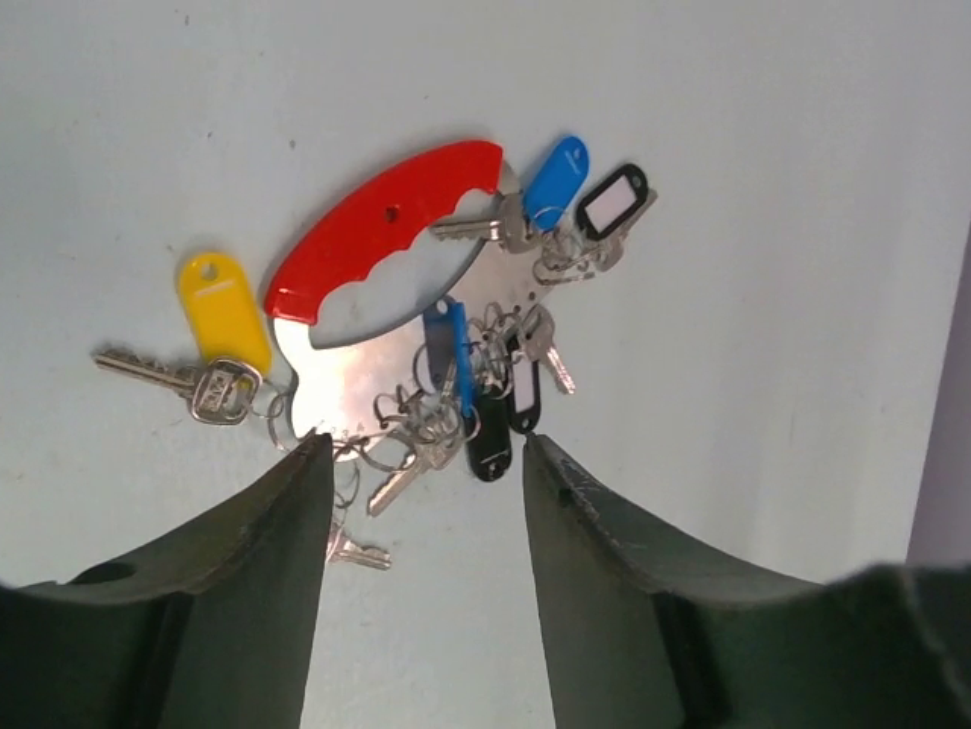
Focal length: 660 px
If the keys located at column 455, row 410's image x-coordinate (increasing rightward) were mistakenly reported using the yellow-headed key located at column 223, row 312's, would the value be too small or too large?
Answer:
Too small
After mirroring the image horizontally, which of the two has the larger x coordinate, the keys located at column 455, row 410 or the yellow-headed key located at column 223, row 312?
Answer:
The yellow-headed key
